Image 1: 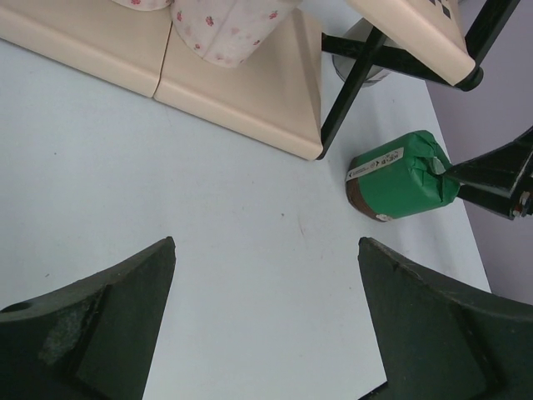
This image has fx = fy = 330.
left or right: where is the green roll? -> Right.
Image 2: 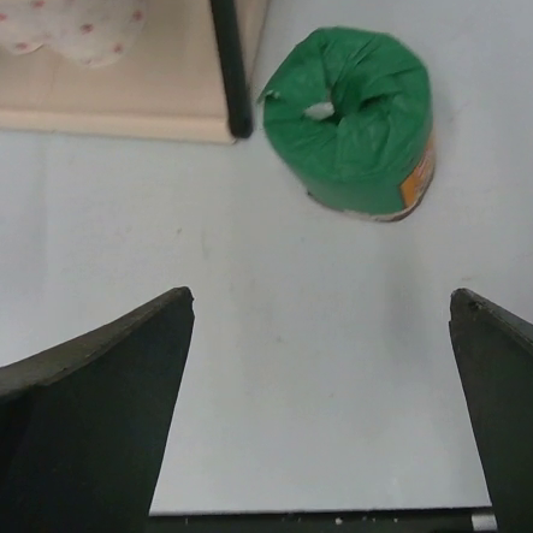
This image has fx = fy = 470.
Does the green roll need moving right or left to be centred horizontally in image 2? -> Left.
